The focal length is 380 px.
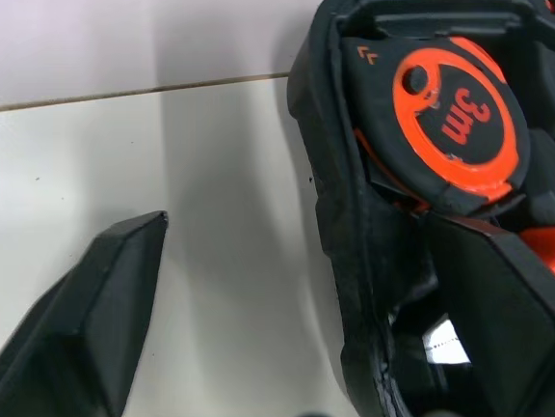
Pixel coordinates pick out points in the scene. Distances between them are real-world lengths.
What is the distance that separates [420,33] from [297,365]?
4.22 inches

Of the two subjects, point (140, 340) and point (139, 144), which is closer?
point (140, 340)

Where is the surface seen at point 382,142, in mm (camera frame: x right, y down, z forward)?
(27, -17, 100)

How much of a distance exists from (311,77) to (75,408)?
89 mm

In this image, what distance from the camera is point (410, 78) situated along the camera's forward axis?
0.339 ft

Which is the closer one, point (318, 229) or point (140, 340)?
point (140, 340)

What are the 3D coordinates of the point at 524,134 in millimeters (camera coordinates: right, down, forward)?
(75, -22, 116)

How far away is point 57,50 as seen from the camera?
0.358 feet

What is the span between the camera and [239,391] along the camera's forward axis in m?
0.101

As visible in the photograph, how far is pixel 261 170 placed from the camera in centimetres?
11.7

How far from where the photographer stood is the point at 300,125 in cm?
10.8

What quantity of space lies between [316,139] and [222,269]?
4.4 centimetres

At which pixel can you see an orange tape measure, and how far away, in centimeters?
[448, 127], 10.7 centimeters

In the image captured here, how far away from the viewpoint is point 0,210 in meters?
0.096

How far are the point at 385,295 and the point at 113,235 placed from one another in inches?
2.51

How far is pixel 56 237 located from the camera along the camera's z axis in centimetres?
9.8

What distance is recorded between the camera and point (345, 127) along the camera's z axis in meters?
0.099

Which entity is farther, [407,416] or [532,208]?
[532,208]
